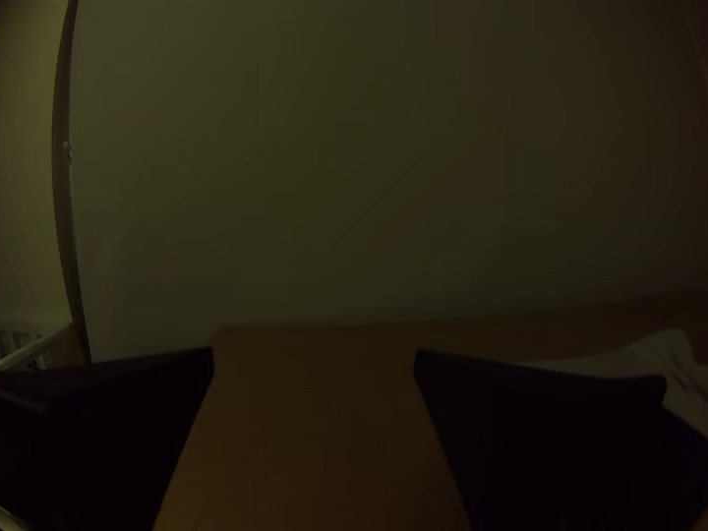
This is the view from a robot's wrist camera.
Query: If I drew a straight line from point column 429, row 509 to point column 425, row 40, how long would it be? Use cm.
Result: About 65.4 centimeters.
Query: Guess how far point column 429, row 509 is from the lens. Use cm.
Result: 19.3 centimeters or so.
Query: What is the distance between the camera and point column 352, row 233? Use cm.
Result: Looks like 57.5 centimeters.
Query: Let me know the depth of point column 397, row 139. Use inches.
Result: About 21.3 inches from the camera.
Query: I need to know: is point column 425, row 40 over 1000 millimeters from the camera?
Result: No
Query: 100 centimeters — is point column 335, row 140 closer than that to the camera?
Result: Yes
